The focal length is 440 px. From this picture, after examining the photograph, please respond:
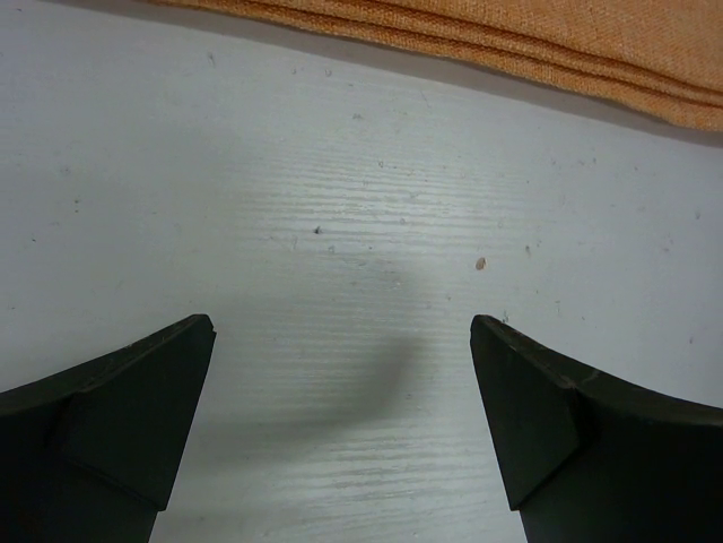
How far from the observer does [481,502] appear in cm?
17.9

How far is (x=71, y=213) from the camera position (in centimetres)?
14.3

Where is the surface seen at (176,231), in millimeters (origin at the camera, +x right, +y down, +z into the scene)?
(-65, -16, 152)

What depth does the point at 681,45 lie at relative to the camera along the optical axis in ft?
0.648

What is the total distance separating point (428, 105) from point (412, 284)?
0.074 meters

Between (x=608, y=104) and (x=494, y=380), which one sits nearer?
(x=494, y=380)

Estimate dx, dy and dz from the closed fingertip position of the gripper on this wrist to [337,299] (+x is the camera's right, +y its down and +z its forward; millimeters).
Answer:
(-4, -8, 17)

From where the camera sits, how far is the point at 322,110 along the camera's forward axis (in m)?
0.169

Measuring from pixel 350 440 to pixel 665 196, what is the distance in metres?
0.193

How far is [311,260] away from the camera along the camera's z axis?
164 millimetres

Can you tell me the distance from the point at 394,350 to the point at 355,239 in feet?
0.149

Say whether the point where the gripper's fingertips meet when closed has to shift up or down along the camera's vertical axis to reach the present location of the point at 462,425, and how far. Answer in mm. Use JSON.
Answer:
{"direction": "down", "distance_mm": 44}

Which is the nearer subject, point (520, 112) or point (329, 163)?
point (329, 163)

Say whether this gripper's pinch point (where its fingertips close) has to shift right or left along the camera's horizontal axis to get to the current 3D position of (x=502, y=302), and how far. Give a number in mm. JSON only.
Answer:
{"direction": "right", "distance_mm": 64}

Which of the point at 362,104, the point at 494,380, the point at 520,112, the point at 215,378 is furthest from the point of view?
the point at 520,112

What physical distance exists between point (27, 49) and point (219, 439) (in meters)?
0.143

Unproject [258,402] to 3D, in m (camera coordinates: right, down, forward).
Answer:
(-0.038, 0.044, 0.156)

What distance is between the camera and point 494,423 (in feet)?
0.422

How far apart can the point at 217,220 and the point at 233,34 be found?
6.9 centimetres

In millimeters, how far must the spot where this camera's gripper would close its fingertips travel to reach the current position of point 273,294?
31

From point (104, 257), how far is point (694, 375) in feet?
0.870

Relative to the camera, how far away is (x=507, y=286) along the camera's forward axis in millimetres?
188

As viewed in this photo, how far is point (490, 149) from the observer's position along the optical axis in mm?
190

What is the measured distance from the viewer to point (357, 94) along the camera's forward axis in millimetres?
173

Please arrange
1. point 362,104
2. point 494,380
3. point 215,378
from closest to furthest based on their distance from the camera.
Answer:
point 494,380 → point 215,378 → point 362,104

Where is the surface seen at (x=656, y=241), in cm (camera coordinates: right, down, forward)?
(14.3, -1.8, 21.4)

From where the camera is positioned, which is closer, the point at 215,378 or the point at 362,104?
the point at 215,378
